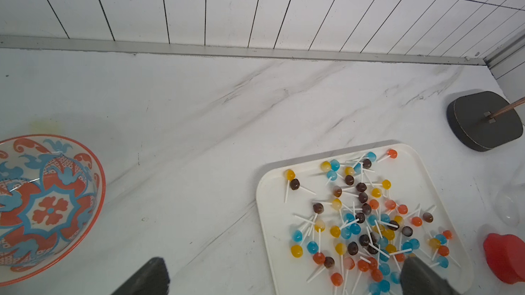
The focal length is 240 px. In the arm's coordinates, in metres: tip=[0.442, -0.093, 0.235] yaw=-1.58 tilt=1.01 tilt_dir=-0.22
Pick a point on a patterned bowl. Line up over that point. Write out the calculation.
Patterned bowl: at (14, 206)
Going straight down, the gripper lands at: (221, 273)
Error right in the image ≈ -0.202 m
Error up in the image ≈ 0.052 m
Image right, in the arm's axes = (cos(yaw), sin(yaw)) = (cos(-1.58), sin(-1.58)) = (-0.009, -1.000)
Image up, in the arm's axes = (-sin(yaw), cos(yaw)) = (1.000, -0.009)
Move = error right * image right + error up * image up = -0.202 * (-0.009, -1.000) + 0.052 * (1.000, -0.009) = (0.054, 0.202) m
Goal = tip + move = (0.442, -0.093) + (0.054, 0.202) = (0.496, 0.109) m
Length of the move = sqrt(0.054^2 + 0.202^2) = 0.209 m
Lined up already (within 0.02 m)? 0.209 >= 0.02, so no
